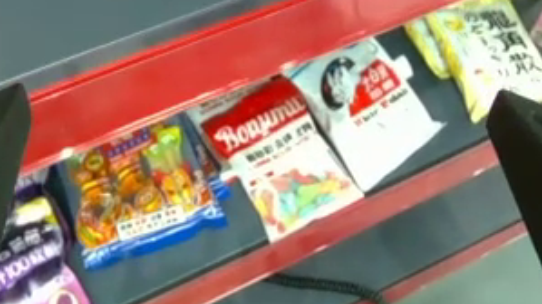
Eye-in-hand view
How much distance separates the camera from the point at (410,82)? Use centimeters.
~80.3cm.
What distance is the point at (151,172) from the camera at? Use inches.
~26.7in.
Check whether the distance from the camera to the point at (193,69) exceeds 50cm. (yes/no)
No.
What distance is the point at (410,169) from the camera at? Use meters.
~0.748m.
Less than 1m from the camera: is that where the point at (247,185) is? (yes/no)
Yes.
